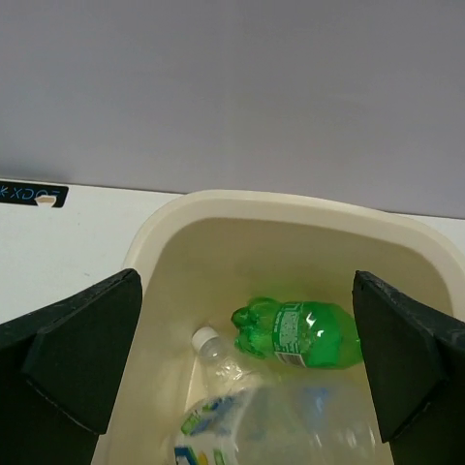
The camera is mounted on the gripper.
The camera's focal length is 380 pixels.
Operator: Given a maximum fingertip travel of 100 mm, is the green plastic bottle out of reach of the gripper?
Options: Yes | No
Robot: Yes
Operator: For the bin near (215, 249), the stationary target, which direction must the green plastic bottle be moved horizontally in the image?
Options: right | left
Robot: left
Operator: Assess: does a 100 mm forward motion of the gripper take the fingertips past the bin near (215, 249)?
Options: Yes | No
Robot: Yes
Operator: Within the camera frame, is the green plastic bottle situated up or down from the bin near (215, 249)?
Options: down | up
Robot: down
